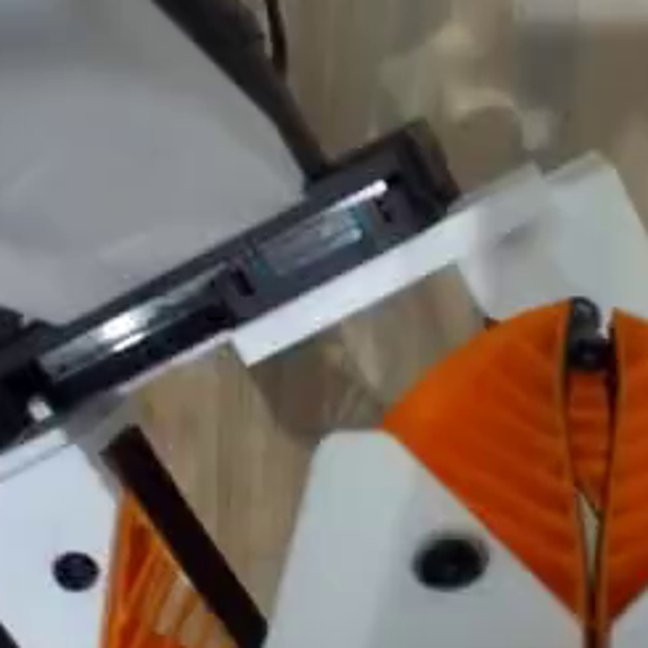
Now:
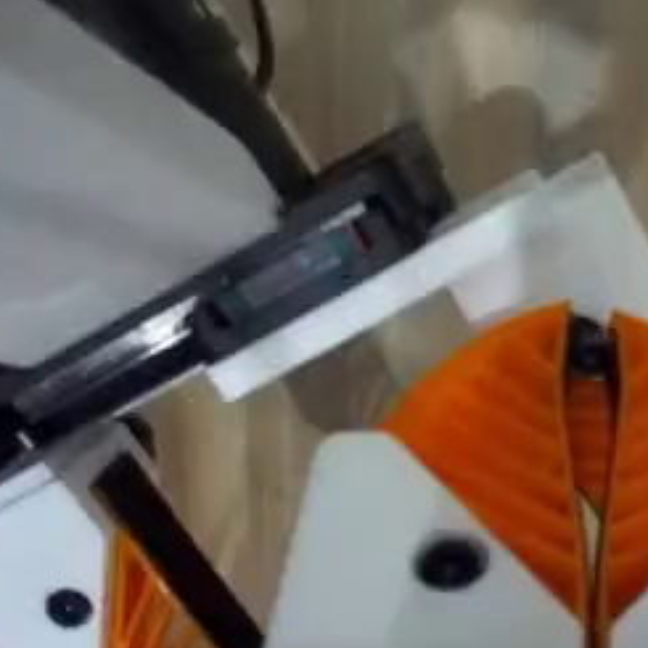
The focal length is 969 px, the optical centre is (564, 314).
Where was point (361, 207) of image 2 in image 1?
[381, 185]
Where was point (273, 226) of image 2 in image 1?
[297, 200]
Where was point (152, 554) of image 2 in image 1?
[157, 522]
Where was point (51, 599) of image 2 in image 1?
[58, 561]
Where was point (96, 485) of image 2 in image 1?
[108, 451]
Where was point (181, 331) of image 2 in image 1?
[208, 297]
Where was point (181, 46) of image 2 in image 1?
[223, 38]
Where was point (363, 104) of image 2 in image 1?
[348, 120]
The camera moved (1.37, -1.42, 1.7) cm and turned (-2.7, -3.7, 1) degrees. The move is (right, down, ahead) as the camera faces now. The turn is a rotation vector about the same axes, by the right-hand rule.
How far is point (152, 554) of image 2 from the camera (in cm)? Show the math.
Match in image 1: (157, 522)
Lens distortion: small
With the camera's turn undone = (157, 522) rotated by (2.7, 3.7, -1) degrees = (235, 477)
Shift in x = 235 − 152 = 83 px
Pixels from centre = 235 − 564 = -329 px
Depth = (focal length × move right − pixels from centre × move ahead) / shift = (969 × 1.37 − (-329) × 1.7) / 83 = (1327.53 − (-559.3)) / 83 = 1886.83 / 83 = 22.7 cm
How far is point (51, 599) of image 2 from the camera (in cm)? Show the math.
Match in image 1: (58, 561)
Lens distortion: small
With the camera's turn undone = (58, 561) rotated by (2.7, 3.7, -1) degrees = (144, 514)
Shift in x = 144 − 51 = 93 px
Pixels from centre = 144 − 564 = -420 px
Depth = (focal length × move right − pixels from centre × move ahead) / shift = (969 × 1.37 − (-420) × 1.7) / 93 = (1327.53 − (-714)) / 93 = 2041.53 / 93 = 22.0 cm
